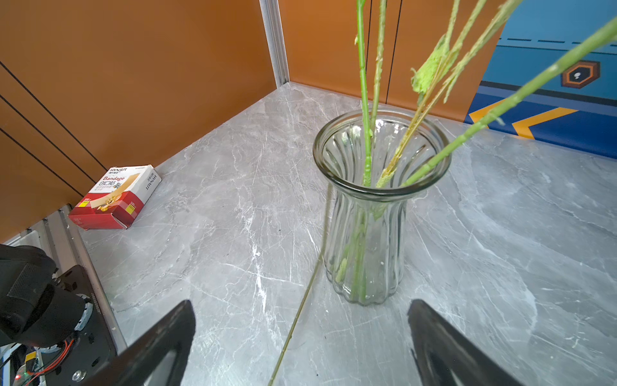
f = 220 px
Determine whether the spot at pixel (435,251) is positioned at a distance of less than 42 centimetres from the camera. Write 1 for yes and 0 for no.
1
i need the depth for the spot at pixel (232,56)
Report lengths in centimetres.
67.9 centimetres, roughly.
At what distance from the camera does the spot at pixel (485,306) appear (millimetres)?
Somewhere near 271 millimetres.
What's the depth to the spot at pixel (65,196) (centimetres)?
Roughly 50.6 centimetres.
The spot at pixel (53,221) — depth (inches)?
The camera is 19.0 inches from the spot at pixel (53,221).
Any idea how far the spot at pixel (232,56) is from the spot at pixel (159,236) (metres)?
approx 0.543 metres
